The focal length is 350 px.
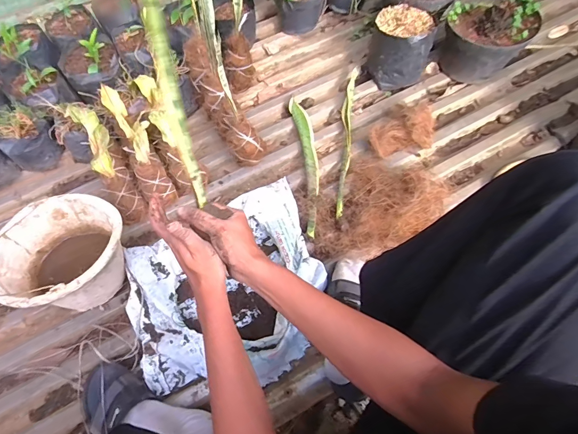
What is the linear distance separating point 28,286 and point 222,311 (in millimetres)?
499

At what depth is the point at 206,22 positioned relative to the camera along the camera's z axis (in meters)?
0.75

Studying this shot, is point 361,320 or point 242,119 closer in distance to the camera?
point 361,320

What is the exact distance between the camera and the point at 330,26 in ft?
3.68

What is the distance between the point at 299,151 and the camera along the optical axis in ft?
3.04

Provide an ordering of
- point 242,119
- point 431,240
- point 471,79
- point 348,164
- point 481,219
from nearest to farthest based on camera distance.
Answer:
point 481,219 < point 431,240 < point 242,119 < point 348,164 < point 471,79

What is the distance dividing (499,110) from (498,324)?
0.82 meters

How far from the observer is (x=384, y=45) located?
0.95 m

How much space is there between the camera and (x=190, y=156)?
0.43m

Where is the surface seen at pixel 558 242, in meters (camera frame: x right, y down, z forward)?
(0.254, 0.025, 0.365)

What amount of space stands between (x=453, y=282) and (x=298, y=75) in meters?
0.79

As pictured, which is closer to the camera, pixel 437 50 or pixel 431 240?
pixel 431 240

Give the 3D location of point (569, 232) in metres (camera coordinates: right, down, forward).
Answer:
(0.260, 0.015, 0.359)

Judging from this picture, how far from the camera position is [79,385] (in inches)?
26.10

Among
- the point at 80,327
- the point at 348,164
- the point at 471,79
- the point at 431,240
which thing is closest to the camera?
the point at 431,240

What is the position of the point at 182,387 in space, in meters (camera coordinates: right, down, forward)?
(-0.213, 0.339, 0.677)

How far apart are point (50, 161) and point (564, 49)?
1.46 m

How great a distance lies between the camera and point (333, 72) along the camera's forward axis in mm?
1050

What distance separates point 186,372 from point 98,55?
83.2cm

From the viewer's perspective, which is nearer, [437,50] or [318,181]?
[318,181]

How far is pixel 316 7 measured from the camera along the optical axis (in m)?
1.03

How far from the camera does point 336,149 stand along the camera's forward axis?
36.29 inches

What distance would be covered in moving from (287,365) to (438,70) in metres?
0.91
